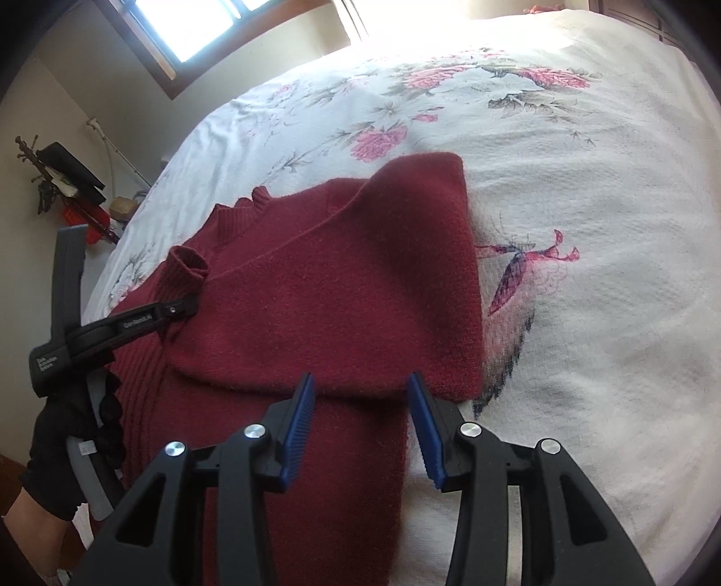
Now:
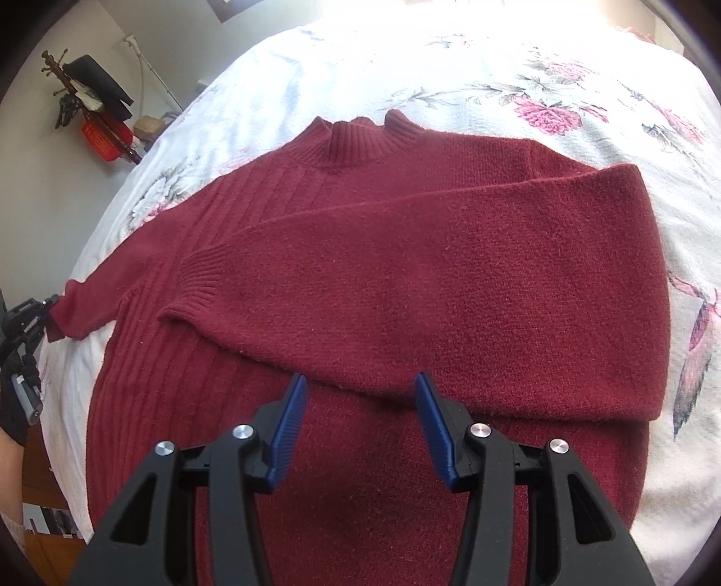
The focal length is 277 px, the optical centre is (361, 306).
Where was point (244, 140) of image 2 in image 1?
[181, 227]
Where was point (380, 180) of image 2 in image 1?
[238, 251]
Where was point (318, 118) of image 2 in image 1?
[216, 206]
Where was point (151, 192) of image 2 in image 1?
[123, 276]
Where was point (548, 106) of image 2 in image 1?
[385, 131]
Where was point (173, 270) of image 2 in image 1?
hidden
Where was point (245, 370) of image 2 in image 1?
[161, 387]
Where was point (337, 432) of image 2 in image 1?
[193, 414]
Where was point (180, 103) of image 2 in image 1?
[148, 181]
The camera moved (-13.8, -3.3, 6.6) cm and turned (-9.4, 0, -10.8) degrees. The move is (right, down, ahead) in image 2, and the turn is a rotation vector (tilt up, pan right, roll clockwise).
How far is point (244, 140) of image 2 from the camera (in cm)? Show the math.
Match in image 1: (181, 227)
Lens distortion: too large to triangulate
Depth by eye ~ 36.6 cm
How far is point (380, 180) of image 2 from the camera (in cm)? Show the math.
Match in image 1: (238, 251)
Lens distortion: too large to triangulate
Depth by eye ~ 20.9 cm
